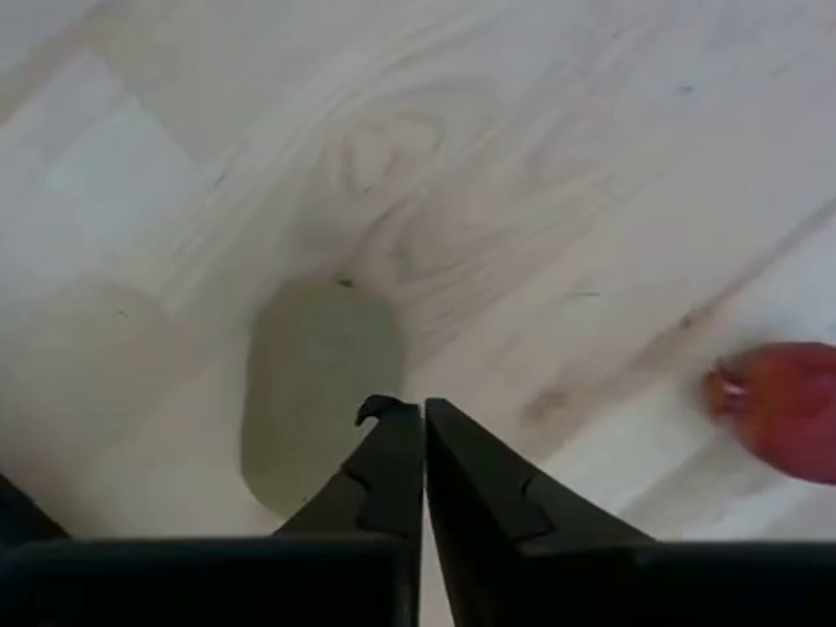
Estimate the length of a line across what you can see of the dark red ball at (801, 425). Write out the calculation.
Real size ≈ 4.2 cm
Opposite edges: (785, 475), (828, 346)
Size in pixels = √((828 − 785)² + (475 − 346)²) = 136 px
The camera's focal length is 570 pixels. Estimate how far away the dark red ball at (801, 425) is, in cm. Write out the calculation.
Depth = focal length × real size / size in pixels = 570 × 4.2 / 136 = 17.6 cm
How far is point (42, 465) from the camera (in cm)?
19.0
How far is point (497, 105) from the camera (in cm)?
17.2
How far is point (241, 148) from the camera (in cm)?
17.0
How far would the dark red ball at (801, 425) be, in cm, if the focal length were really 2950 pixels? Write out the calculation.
Depth = focal length × real size / size in pixels = 2950 × 4.2 / 136 = 91.1 cm
